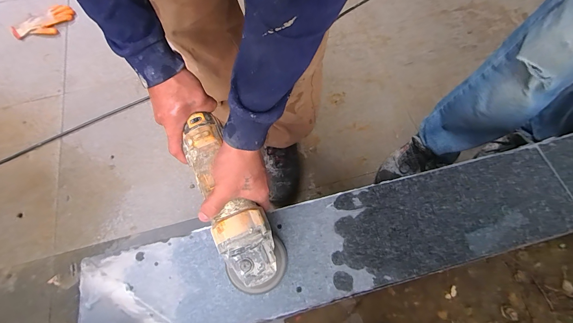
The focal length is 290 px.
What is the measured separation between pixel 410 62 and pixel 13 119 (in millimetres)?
1440

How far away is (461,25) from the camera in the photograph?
3.740 feet

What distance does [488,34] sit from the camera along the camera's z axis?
113.2 cm

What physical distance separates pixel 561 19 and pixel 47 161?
132.6cm

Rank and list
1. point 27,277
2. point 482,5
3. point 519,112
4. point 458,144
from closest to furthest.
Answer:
1. point 519,112
2. point 458,144
3. point 27,277
4. point 482,5

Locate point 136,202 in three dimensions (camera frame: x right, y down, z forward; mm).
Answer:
(-465, 127, 887)

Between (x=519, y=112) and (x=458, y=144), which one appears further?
(x=458, y=144)

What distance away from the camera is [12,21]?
3.834 ft

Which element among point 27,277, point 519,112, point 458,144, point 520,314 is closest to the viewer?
point 520,314

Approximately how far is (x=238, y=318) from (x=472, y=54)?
119.4 cm

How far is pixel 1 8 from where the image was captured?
119.6 centimetres

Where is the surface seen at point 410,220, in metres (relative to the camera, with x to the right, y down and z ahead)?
(0.198, 0.094, 0.455)

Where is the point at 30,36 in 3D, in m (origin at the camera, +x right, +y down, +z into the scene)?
(-1.021, -0.497, 1.138)

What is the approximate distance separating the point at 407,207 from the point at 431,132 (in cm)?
38.1

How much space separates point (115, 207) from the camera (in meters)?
0.877

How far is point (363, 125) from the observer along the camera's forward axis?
972 millimetres

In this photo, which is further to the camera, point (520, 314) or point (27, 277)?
point (27, 277)

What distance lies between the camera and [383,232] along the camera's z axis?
0.448 meters

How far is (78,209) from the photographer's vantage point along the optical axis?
34.70 inches

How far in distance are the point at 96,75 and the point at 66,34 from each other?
271 millimetres

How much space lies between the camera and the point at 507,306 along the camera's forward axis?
0.478 m

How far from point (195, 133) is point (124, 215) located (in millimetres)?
641

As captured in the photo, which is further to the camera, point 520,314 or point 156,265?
point 520,314
